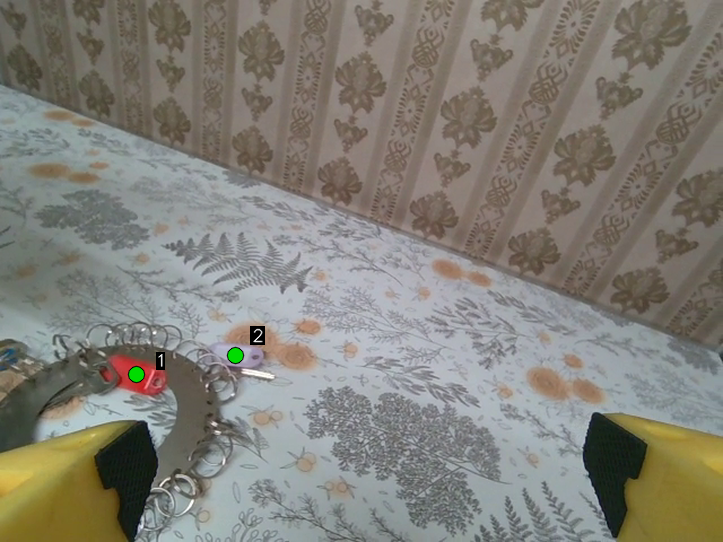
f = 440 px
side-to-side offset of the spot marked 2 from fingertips Approximately 4.1 inches left.
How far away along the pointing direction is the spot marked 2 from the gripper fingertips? 9.0 inches from the fingertips.
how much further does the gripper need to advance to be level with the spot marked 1 Around 7.7 inches forward.
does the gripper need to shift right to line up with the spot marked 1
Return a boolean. False
